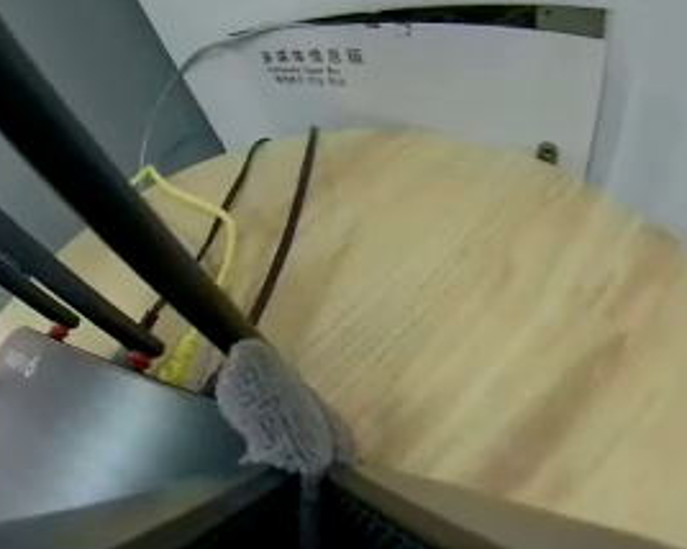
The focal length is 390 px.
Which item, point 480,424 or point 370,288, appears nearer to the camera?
point 480,424

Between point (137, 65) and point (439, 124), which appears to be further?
point (137, 65)

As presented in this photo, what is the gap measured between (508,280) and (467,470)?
0.090 metres

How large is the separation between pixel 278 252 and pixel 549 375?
0.160 m

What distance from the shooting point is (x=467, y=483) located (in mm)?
134

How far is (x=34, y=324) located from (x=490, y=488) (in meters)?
0.350

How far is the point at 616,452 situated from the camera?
0.123 metres

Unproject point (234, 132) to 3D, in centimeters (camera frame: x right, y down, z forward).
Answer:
(-12.5, -16.7, 42.3)

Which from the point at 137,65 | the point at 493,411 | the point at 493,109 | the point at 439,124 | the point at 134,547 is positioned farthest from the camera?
the point at 137,65

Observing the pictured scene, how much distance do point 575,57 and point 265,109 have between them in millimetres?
276

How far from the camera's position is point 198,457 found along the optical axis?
120 millimetres

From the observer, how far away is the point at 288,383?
108 millimetres

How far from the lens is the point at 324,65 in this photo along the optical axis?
27.6 centimetres

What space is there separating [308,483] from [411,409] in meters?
0.071

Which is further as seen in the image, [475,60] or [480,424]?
[475,60]

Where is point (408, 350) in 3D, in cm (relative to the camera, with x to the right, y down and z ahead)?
(3.0, 3.5, 17.5)

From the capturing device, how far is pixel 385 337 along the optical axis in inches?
7.17

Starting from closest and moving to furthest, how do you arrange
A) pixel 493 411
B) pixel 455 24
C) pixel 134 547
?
pixel 134 547 < pixel 493 411 < pixel 455 24

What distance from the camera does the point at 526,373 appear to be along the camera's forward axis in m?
0.153

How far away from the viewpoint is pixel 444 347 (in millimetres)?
171

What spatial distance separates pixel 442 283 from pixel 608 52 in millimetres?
157

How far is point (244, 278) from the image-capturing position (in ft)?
0.753

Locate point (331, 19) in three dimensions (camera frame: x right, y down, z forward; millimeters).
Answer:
(-5, -184, 249)
